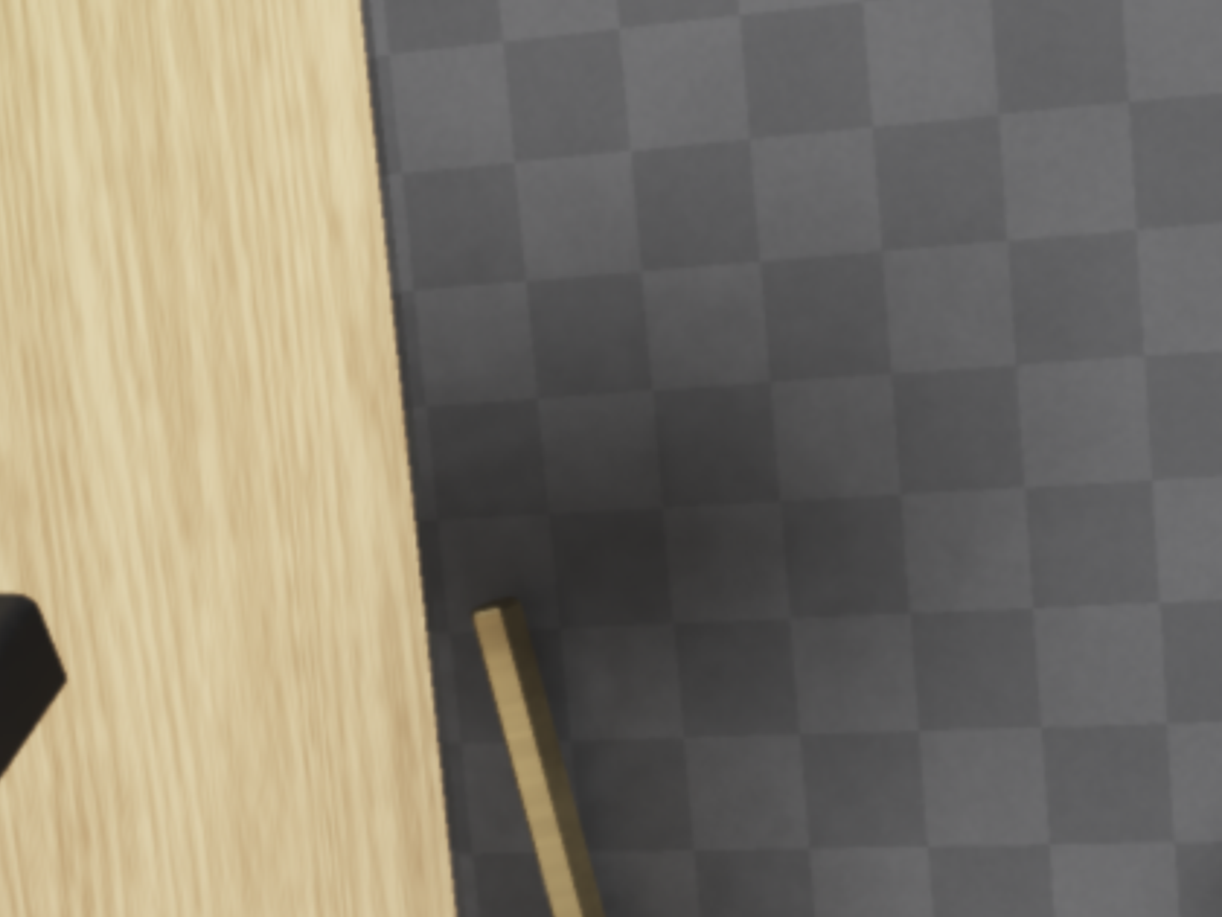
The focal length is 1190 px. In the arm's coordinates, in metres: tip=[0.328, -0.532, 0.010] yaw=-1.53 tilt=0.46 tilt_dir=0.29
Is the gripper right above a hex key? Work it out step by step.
Hex key: at (551, 819)
Going straight down, the gripper lands at: (788, 576)
Gap right in the image ≈ -0.021 m
Gap up in the image ≈ -0.022 m
Image right, in the arm's axes = (cos(yaw), sin(yaw)) = (cos(-1.53), sin(-1.53)) = (0.041, -0.999)
Image up, in the arm's axes = (-sin(yaw), cos(yaw)) = (0.999, 0.041)
Move = gap right × image right + gap up × image up = -0.021 × (0.041, -0.999) + (-0.022) × (0.999, 0.041) = (-0.023, 0.020) m
New position = tip + move = (0.328, -0.532) + (-0.023, 0.020) = (0.305, -0.512) m
Distance to move = √((-0.023)² + 0.020²) = 0.030 m
Lined up (within 0.02 m)? 0.030 ≥ 0.02, so no
